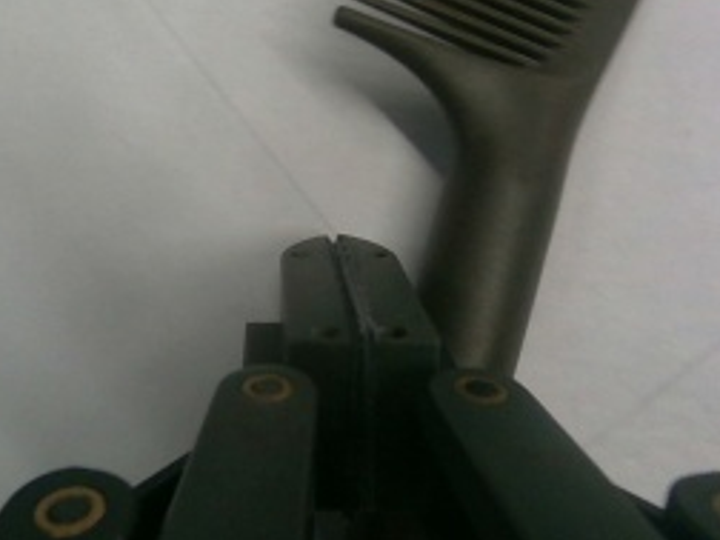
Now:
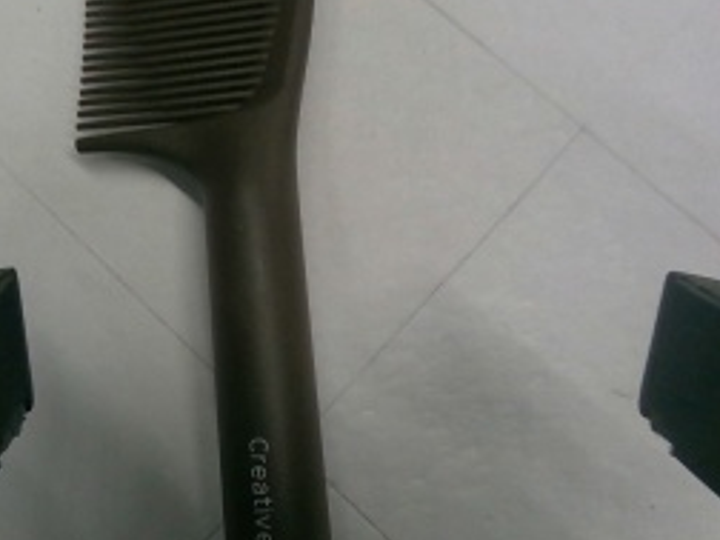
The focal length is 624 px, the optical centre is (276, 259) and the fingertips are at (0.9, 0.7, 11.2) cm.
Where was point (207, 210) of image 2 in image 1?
[448, 182]
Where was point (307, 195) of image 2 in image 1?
[570, 195]
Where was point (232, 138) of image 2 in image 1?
[513, 99]
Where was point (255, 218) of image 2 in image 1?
[509, 207]
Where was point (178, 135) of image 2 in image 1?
[455, 64]
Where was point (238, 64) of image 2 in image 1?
[550, 10]
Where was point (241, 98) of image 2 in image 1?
[540, 55]
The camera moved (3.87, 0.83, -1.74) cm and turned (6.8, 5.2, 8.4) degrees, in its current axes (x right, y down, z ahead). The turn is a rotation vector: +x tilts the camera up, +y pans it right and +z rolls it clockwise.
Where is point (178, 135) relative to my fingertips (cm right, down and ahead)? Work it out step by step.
Same point in image 1: (455, 64)
Lens distortion: small
Without the rotation = (455, 64) rotated by (-6.8, -5.2, -8.4) degrees = (367, 127)
Shift in x = 367 - 178 = 189 px
Pixels from centre = 367 - 276 = 91 px
Depth = (focal length · move right - pixels from centre · move ahead) / shift = (624 · 3.87 - 91 · (-1.74)) / 189 = (2414.88 - (-158.34)) / 189 = 2573.22 / 189 = 13.6 cm
Right of the camera = (x - centre x) · depth / focal length = (178 - 276) · 13.6 / 624 = -2.1 cm
Down from the camera = (y - centre y) · depth / focal length = (135 - 259) · 13.6 / 624 = -2.7 cm
Offset = (right, down, depth) - fingertips = (-2.1, -2.7, 13.6) - (0.9, 0.7, 11.2) = (-3.0, -3.4, 2.4) cm
Would the fingertips close on that exact spot? no
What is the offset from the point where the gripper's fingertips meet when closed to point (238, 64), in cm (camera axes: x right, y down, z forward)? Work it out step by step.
Same point in image 1: (550, 10)
Lens distortion: small
Without the rotation = (550, 10) rotated by (-6.8, -5.2, -8.4) degrees = (445, 68)
Shift in x = 445 - 238 = 207 px
Pixels from centre = 445 - 276 = 169 px
Depth = (focal length · move right - pixels from centre · move ahead) / shift = (624 · 3.87 - 169 · (-1.74)) / 207 = (2414.88 - (-294.06)) / 207 = 2708.94 / 207 = 13.1 cm
Right of the camera = (x - centre x) · depth / focal length = (238 - 276) · 13.1 / 624 = -0.8 cm
Down from the camera = (y - centre y) · depth / focal length = (64 - 259) · 13.1 / 624 = -4.1 cm
Offset = (right, down, depth) - fingertips = (-0.8, -4.1, 13.1) - (0.9, 0.7, 11.2) = (-1.7, -4.8, 1.9) cm
Would the fingertips close on that exact spot? no
